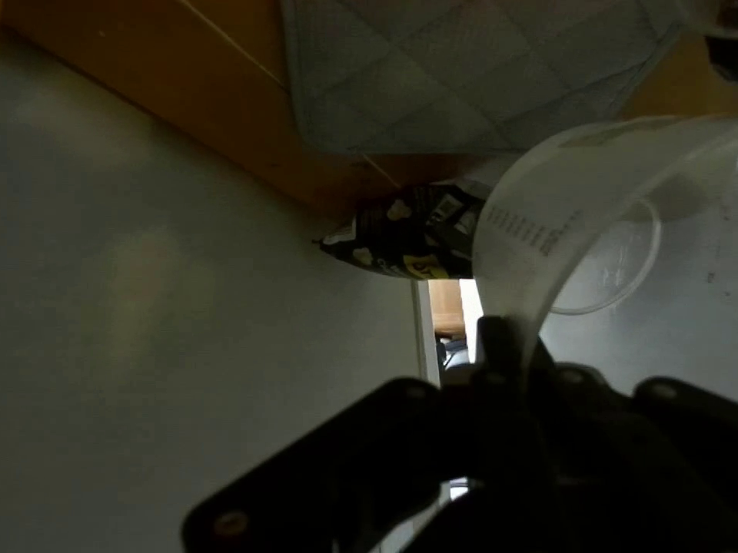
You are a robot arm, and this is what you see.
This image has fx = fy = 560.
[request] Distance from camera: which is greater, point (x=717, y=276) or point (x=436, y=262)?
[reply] point (x=436, y=262)
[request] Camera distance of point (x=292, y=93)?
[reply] 340 mm
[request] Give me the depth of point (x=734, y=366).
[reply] 202 mm
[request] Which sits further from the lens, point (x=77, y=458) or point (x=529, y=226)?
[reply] point (x=77, y=458)
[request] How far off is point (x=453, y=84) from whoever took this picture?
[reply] 334 mm
